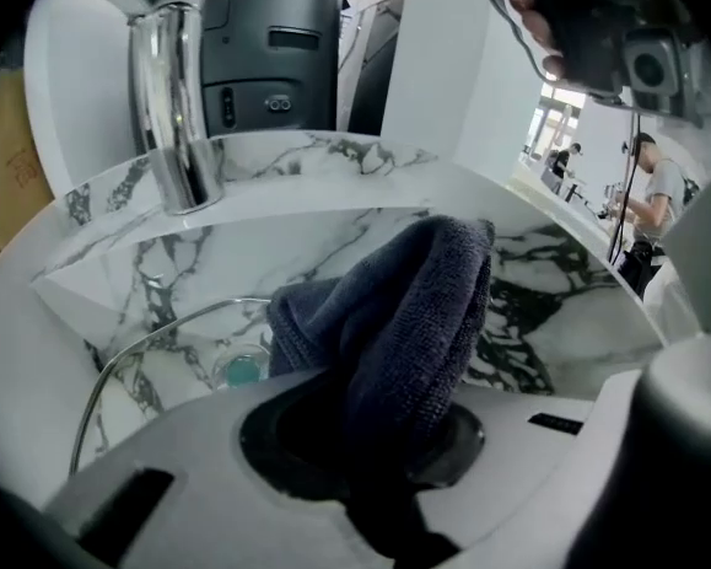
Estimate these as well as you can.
How far is the spot at pixel x=501, y=315 from where the picture was taken, in millimetres? Roughly is fine. Tell me briefly.

Looks like 116 millimeters.

Which one is less deep in the scene, the spot at pixel x=189, y=246 or the spot at pixel x=337, y=252? Answer in a sentence.

The spot at pixel x=189, y=246 is nearer the lens.

Is the spot at pixel x=333, y=138 nearer the camera than the spot at pixel x=209, y=218, or is it the reverse? Answer in a sentence.

The spot at pixel x=209, y=218 is the nearer one.

Find out if the spot at pixel x=202, y=172 is farther than 60 millimeters from the camera

Yes.

